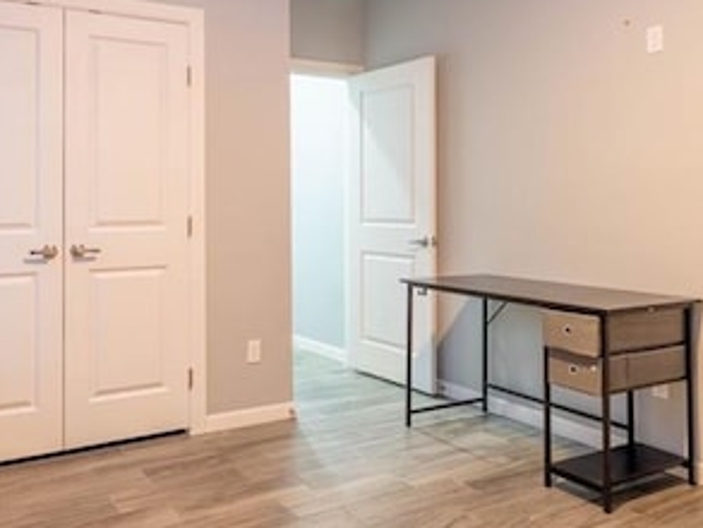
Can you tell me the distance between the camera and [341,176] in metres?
5.37

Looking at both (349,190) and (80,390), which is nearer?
(80,390)

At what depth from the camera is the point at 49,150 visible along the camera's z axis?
311cm

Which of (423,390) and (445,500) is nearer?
(445,500)

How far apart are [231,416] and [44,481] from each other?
1.02 meters

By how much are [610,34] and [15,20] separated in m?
2.74

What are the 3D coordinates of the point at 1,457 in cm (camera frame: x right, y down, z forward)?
(-155, 84, 313)

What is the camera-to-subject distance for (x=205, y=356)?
144 inches

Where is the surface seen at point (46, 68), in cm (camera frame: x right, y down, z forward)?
(-139, -89, 307)

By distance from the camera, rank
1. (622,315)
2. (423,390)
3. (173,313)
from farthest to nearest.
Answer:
1. (423,390)
2. (173,313)
3. (622,315)

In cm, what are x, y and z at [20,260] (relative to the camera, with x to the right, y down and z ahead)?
(-149, -2, 309)

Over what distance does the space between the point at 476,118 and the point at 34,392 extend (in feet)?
9.01

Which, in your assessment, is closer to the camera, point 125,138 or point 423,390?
point 125,138

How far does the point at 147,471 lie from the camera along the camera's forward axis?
3158 millimetres

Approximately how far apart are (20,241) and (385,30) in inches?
110

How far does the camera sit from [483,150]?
4.13 meters

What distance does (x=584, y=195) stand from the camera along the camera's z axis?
3.59 m

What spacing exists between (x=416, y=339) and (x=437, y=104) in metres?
1.46

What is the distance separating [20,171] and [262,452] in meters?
1.70

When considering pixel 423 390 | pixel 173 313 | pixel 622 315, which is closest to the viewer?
pixel 622 315

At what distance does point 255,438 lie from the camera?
11.9 feet

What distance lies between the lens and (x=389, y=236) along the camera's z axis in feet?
15.4

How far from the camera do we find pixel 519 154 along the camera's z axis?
3914mm
